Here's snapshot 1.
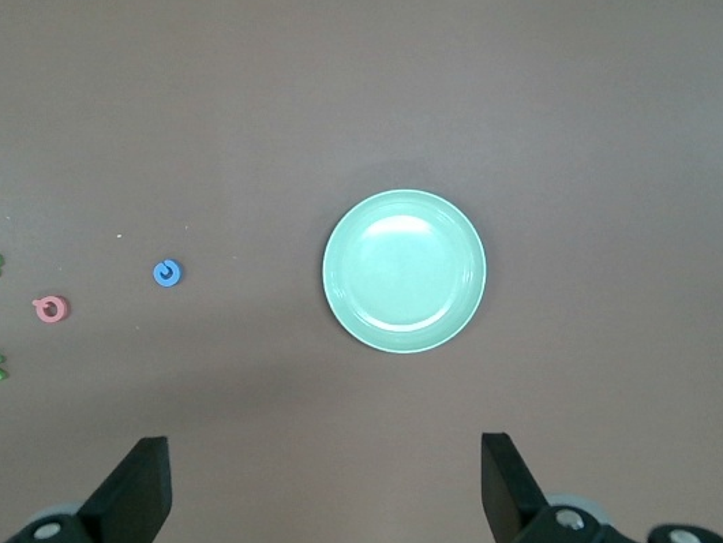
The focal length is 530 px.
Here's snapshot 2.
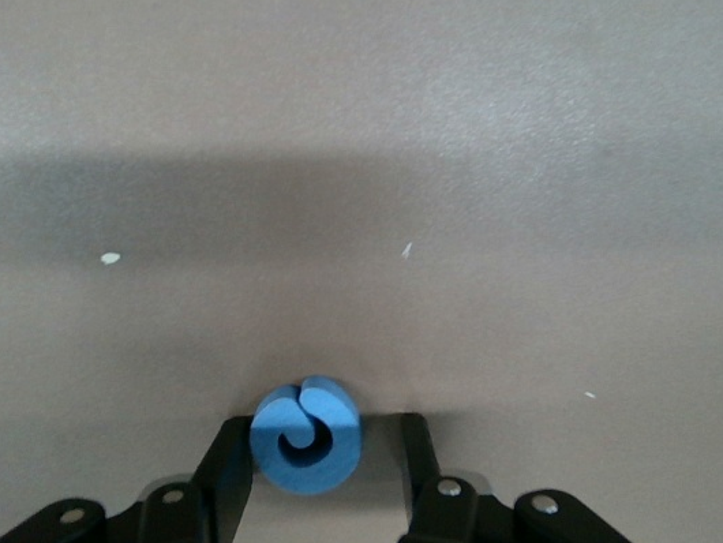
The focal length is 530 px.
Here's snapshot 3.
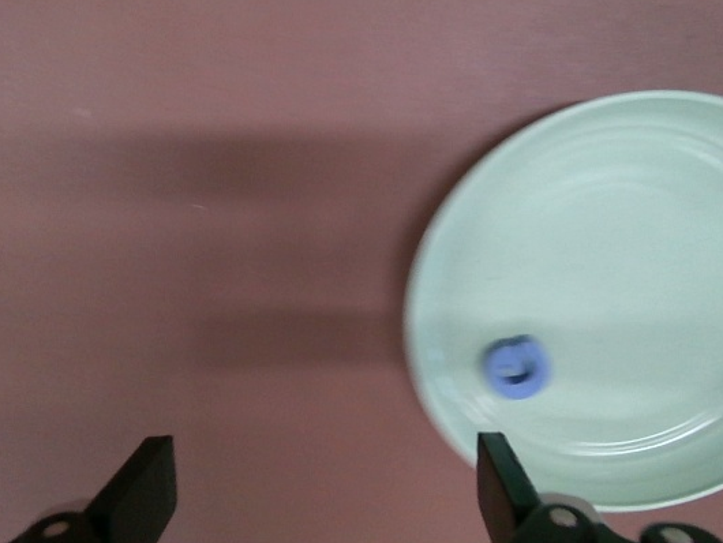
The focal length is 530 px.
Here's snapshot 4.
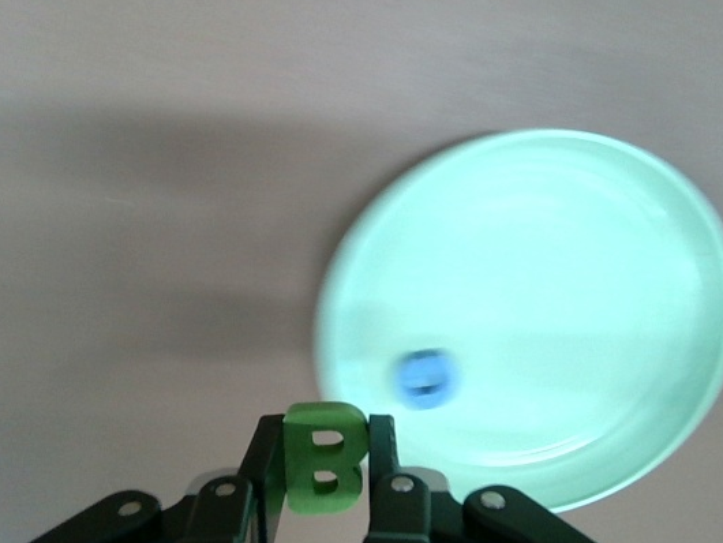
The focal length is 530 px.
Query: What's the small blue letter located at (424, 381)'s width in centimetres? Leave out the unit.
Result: 3.1
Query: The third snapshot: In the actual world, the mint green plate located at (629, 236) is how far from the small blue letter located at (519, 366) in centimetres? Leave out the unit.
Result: 8.0
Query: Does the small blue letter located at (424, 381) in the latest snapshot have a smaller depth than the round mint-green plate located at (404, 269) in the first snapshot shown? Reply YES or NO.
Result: YES
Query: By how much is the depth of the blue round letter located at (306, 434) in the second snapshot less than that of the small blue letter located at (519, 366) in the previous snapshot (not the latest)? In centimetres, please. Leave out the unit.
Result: 11.4
